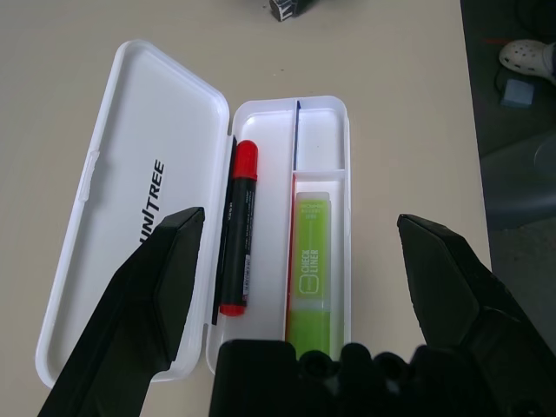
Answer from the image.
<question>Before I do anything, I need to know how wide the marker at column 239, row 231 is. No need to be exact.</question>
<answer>That'd be about 16 mm.</answer>
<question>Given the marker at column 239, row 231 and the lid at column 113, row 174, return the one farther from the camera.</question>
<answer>It's the marker.</answer>
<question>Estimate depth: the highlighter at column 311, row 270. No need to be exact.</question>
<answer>The depth is 215 mm.</answer>
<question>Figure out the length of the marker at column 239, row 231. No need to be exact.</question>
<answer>It's 125 mm long.</answer>
